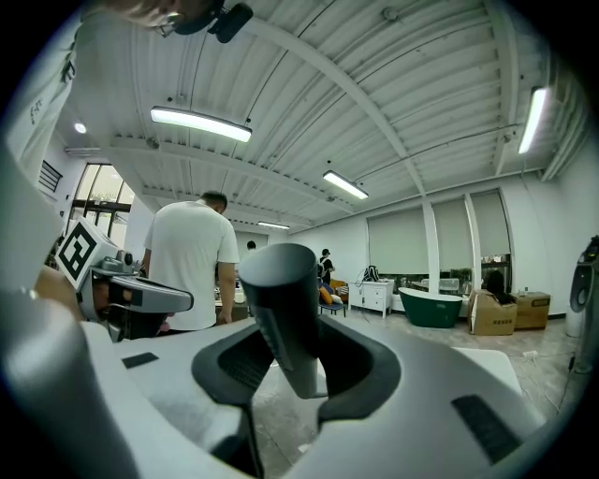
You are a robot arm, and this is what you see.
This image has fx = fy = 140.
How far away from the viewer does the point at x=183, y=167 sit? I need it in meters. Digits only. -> 2.02
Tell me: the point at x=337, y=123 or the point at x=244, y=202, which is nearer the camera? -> point at x=337, y=123
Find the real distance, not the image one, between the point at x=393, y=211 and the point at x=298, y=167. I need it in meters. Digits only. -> 2.61
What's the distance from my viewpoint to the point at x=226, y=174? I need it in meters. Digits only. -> 2.40
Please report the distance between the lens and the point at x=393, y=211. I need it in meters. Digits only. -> 3.17
